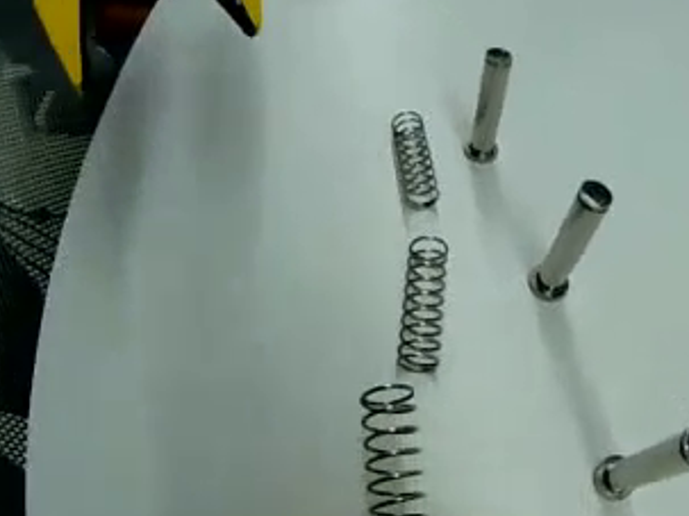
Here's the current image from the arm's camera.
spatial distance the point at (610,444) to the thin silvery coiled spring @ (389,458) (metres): 0.082
